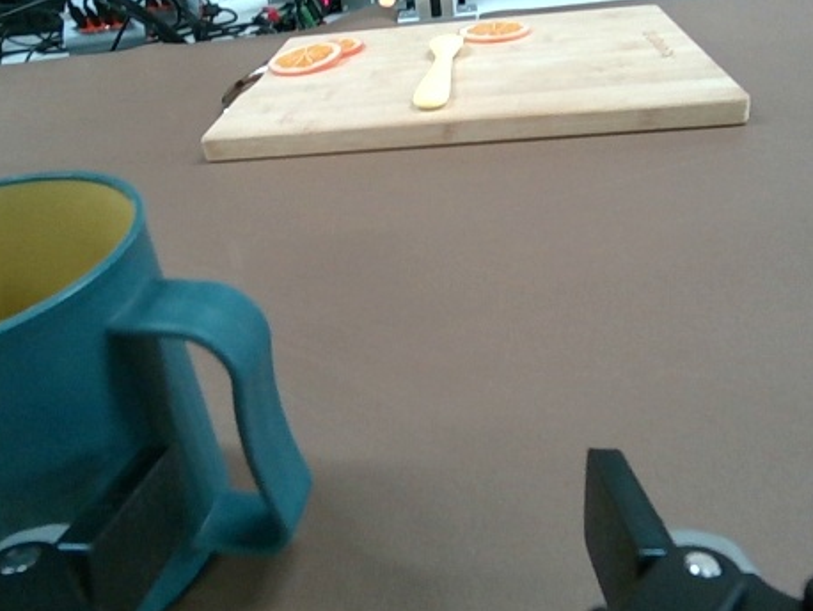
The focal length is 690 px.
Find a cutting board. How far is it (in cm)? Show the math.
Location: (604, 70)
Edges: (240, 96), (715, 63)
Span in the image = sqrt((715 - 240)^2 + (96 - 63)^2) = 476 px
True span ≈ 32.4 cm
Depth = focal length * true span / span in the image = 690 * 32.4 / 476 = 47.0 cm
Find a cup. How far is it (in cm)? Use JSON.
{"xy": [20, 325], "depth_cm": 12.5}
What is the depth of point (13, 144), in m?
0.508
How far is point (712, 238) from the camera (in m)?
0.300
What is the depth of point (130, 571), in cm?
12.7
